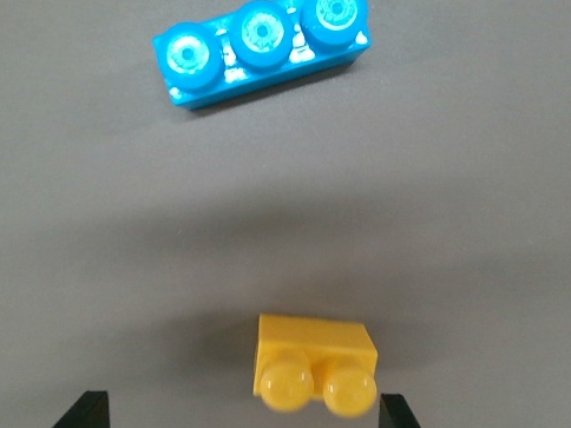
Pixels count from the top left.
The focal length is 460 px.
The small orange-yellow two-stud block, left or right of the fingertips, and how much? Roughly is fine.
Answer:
3 cm to the right
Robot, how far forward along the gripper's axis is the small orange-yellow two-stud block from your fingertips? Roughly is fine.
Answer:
approx. 7 cm
